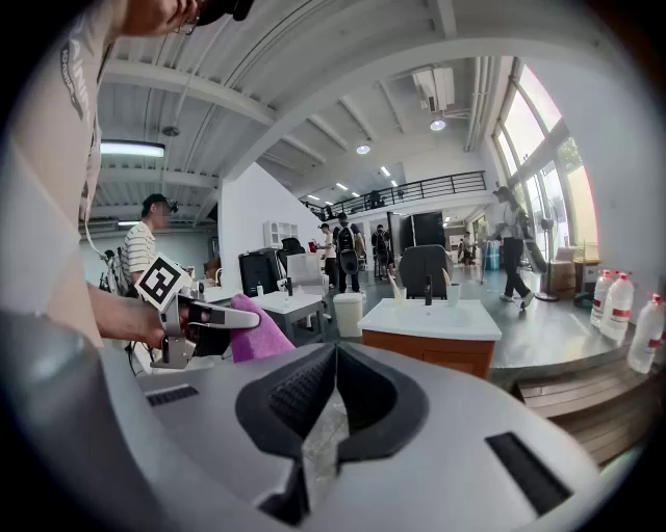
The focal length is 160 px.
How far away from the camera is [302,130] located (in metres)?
4.354

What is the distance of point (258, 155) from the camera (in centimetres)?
179.5

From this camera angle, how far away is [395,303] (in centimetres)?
93.8

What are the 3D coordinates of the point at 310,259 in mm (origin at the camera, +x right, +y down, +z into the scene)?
(-352, -123, 2102)

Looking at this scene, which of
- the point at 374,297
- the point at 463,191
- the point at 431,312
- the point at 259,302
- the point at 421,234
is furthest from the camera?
the point at 463,191

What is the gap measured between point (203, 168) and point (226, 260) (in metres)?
1.800

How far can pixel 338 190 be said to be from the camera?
675.0 centimetres

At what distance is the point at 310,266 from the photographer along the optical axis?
2.081 meters

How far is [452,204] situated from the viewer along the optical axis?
4.639m

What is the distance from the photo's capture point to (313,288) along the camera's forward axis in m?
1.974

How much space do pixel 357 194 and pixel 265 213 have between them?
14.714ft

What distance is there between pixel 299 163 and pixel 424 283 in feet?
23.741

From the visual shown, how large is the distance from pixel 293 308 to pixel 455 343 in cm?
98.7

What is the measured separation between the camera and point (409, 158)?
16.484 feet

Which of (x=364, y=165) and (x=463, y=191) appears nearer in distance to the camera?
(x=463, y=191)

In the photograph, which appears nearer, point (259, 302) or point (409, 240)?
point (259, 302)

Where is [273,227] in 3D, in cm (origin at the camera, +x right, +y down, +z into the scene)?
(-165.2, -107.9, 384.9)

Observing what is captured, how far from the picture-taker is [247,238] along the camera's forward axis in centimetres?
316.2

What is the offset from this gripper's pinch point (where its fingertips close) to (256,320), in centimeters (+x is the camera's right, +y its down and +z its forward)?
(-12.1, 3.1, 12.2)

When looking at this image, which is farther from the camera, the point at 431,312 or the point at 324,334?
the point at 324,334

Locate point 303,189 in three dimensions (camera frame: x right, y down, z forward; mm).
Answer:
(-1529, -3633, 6690)

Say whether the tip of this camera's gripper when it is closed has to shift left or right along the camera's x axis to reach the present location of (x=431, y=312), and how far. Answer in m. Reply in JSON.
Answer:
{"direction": "right", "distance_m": 0.520}

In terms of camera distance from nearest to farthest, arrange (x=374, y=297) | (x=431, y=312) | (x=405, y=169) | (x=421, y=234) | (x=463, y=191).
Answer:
(x=431, y=312) < (x=421, y=234) < (x=374, y=297) < (x=463, y=191) < (x=405, y=169)

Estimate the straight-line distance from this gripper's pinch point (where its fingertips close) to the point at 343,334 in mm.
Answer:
1512

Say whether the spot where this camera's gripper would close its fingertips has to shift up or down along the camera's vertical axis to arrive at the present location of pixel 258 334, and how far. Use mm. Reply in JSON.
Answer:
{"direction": "down", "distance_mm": 57}

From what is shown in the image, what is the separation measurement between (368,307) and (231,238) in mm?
2558

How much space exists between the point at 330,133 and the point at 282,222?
3821mm
